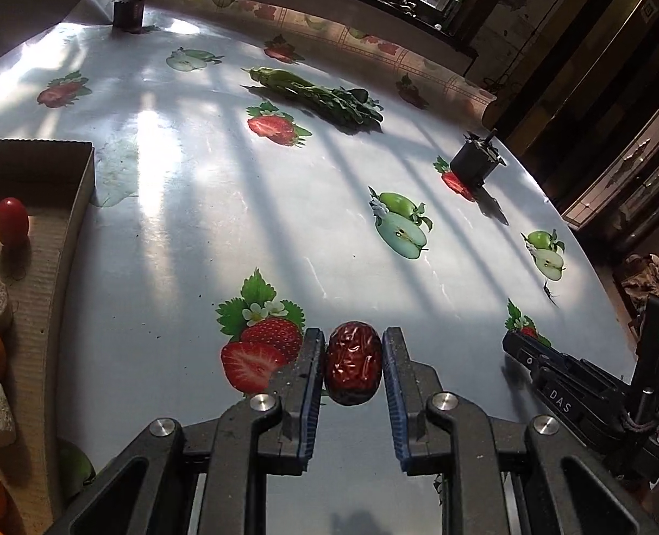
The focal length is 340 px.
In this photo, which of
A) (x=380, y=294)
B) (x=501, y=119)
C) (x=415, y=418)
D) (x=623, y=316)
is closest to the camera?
(x=415, y=418)

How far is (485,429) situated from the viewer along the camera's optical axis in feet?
0.212

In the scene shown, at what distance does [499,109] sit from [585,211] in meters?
1.764

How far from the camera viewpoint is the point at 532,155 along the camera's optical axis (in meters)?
1.181

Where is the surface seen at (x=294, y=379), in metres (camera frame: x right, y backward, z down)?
(-0.010, -0.091, 0.032)

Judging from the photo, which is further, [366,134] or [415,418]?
[366,134]

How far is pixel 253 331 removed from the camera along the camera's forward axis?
0.201m

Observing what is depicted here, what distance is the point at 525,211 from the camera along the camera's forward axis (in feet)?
1.534

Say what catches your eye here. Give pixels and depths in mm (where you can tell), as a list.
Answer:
- red cherry tomato [11, 221]
- small dark jar [130, 6]: 341 mm
- wrinkled red date [353, 363]: 106 mm
- cardboard box [75, 221]: 165 mm

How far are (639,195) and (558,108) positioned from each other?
235.6 cm

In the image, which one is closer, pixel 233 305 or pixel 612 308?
pixel 233 305

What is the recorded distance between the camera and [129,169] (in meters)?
0.230

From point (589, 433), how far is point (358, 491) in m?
0.146

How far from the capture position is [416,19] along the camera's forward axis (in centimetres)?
97.3

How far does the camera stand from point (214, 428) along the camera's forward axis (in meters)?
0.074

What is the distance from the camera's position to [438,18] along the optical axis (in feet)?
3.401

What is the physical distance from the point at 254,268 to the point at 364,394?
5.69 inches

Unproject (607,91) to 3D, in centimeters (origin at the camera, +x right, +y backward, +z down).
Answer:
(115.3, -88.4, -72.7)
